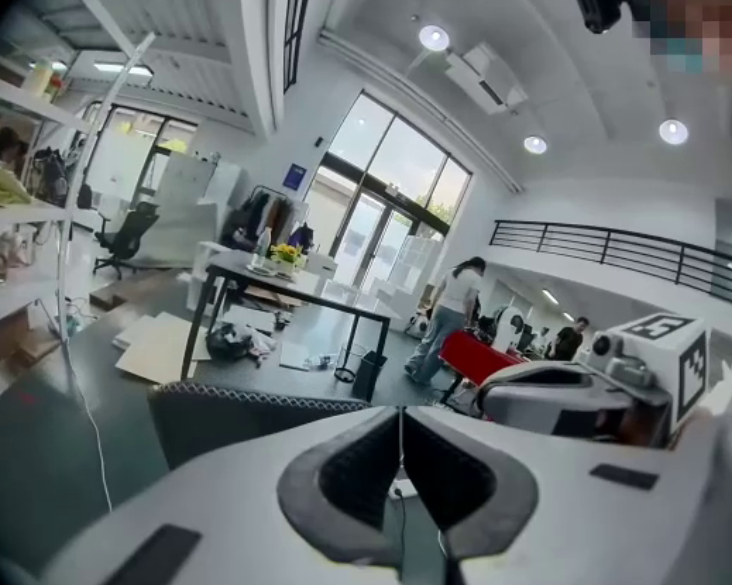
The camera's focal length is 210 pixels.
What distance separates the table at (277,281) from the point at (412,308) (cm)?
About 336 cm.
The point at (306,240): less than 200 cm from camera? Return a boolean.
False
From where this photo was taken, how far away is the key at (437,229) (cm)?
No key in view.
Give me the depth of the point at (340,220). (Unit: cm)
About 459 cm.
